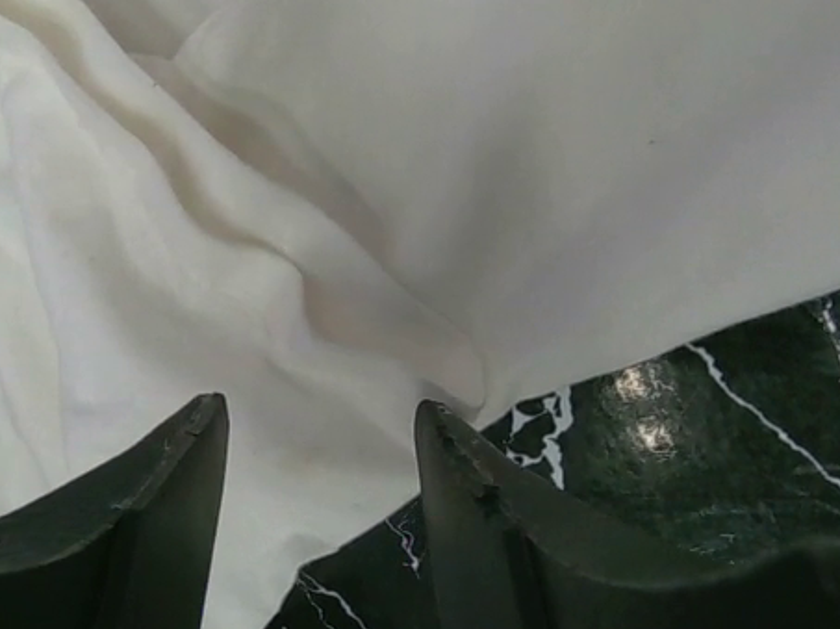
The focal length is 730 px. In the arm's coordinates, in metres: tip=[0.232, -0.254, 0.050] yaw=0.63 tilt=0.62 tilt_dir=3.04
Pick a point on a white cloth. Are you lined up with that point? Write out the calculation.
White cloth: at (481, 141)
Going straight down, the gripper lands at: (367, 374)
Error right in the picture ≈ 0.016 m
Error up in the picture ≈ 0.053 m
Picture right, in the arm's axes = (cos(yaw), sin(yaw)) = (cos(0.63), sin(0.63)) = (0.808, 0.589)
Picture up, in the arm's axes = (-sin(yaw), cos(yaw)) = (-0.589, 0.808)
Move = error right · picture right + error up · picture up = 0.016 · (0.808, 0.589) + 0.053 · (-0.589, 0.808) = (-0.018, 0.052) m
Target = tip + move = (0.232, -0.254) + (-0.018, 0.052) = (0.214, -0.202) m
Distance to move = √((-0.018)² + 0.052²) = 0.055 m
Lined up (within 0.02 m)? 0.055 ≥ 0.02, so no
